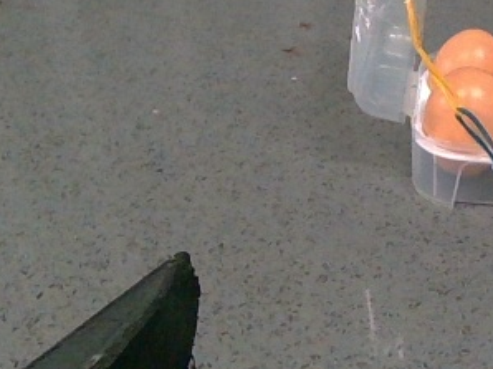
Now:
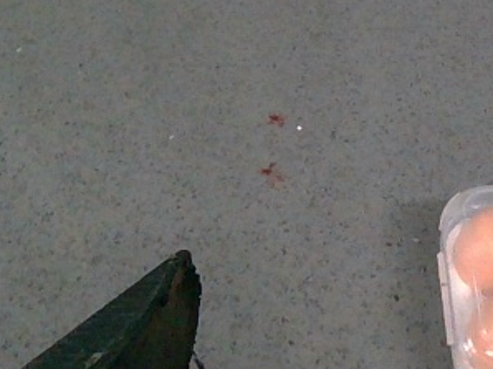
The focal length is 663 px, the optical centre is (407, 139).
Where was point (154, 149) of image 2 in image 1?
[201, 32]
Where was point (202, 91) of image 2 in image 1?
[250, 7]
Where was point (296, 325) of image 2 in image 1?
[288, 132]
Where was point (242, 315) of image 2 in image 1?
[243, 122]
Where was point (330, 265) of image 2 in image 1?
[326, 104]
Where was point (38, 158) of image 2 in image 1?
[107, 29]
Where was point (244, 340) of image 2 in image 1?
[240, 135]
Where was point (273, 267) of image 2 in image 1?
[278, 100]
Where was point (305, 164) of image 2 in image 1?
[322, 51]
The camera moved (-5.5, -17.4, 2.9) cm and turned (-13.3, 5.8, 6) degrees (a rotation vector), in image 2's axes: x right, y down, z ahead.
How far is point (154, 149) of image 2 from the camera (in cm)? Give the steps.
In image 1: (201, 32)
Lens distortion: small
With the camera's turn undone = (201, 32) rotated by (13.3, -5.8, -6) degrees = (88, -114)
Parallax in y = -114 - 149 = -263 px
Pixels from centre = -114 - 139 = -253 px
Depth = (focal length × move down - pixels from centre × move ahead) / parallax = (663 × (-17.4) - (-253) × 2.9) / (-263) = (-11536.2 - (-733.7)) / (-263) = -10802.5 / (-263) = 41.1 cm
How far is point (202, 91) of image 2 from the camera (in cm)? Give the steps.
In image 1: (250, 7)
Lens distortion: small
With the camera's turn undone = (250, 7) rotated by (13.3, -5.8, -6) degrees = (139, -148)
Parallax in y = -148 - 91 = -239 px
Pixels from centre = -148 - 139 = -287 px
Depth = (focal length × move down - pixels from centre × move ahead) / parallax = (663 × (-17.4) - (-287) × 2.9) / (-239) = (-11536.2 - (-832.3)) / (-239) = -10703.9 / (-239) = 44.8 cm
